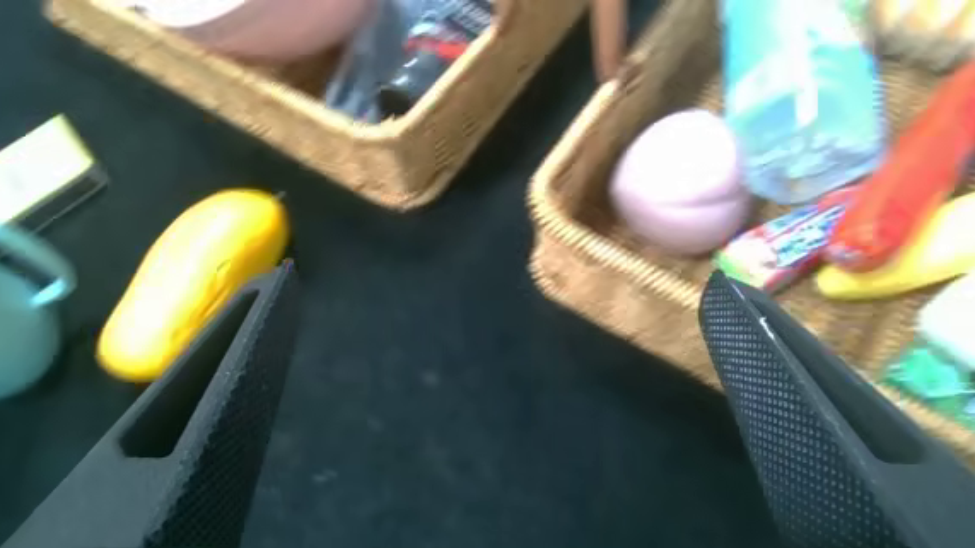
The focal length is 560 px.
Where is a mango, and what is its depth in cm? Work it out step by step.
Pixel: (188, 280)
Edges: (98, 363), (276, 195)
Apparent span = sqrt((276 - 98)**2 + (363 - 195)**2) = 245 px
True span ~ 12.7 cm
Distance from the camera = focal length * true span / apparent span = 560 * 12.7 / 245 = 29.0 cm
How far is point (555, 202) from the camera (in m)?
0.253
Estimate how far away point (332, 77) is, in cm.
34.2
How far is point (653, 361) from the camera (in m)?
0.275
